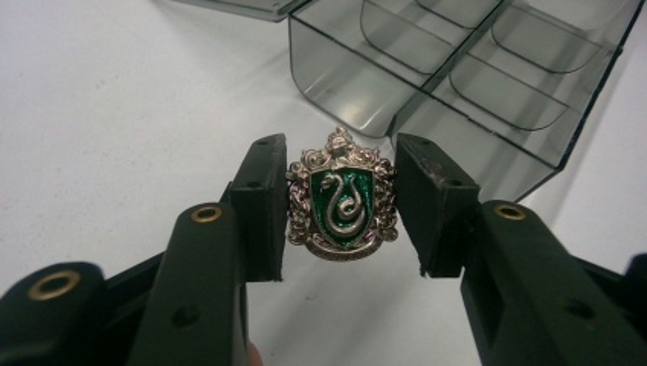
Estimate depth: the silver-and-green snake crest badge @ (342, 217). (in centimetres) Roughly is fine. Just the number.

9

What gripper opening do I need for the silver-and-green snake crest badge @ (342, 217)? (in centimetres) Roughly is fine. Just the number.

3

